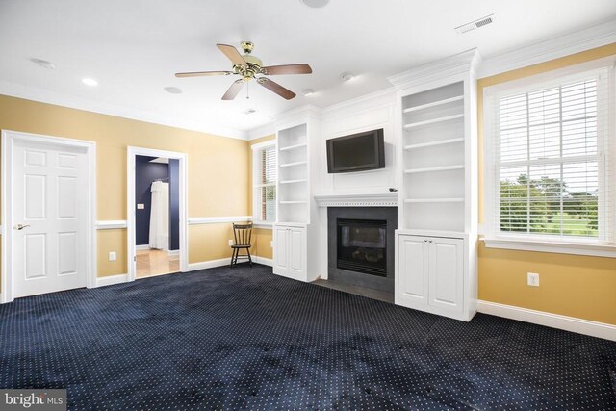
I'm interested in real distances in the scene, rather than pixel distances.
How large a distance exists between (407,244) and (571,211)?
1.57 m

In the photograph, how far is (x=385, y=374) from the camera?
211 centimetres

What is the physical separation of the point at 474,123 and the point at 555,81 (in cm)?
78

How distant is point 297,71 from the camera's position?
2.70 m

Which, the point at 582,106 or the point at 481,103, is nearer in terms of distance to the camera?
the point at 582,106

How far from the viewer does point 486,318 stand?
314cm

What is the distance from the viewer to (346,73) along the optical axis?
11.7 feet

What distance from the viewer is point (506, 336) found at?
2709 mm

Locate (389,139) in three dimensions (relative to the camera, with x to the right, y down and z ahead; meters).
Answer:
(1.15, -0.94, 4.13)

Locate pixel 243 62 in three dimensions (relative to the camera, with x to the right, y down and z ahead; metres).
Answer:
(-0.58, -1.29, 2.63)

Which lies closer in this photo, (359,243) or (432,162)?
(432,162)

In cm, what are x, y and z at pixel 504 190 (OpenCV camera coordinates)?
(217, -17, 321)

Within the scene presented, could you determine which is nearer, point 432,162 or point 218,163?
point 432,162

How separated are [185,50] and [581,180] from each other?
4101mm

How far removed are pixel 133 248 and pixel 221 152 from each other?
7.95 feet

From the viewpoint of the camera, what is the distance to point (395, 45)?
295cm

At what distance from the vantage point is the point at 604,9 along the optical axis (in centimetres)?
240

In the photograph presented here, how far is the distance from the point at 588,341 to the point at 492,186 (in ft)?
5.34

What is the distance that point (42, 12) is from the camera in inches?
94.8

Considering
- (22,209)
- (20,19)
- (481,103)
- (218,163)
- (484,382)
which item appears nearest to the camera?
(484,382)

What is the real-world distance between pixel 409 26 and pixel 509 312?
3.05 m

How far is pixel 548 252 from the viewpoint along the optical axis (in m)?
2.89

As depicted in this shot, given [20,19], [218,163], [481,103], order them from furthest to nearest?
[218,163] > [481,103] > [20,19]
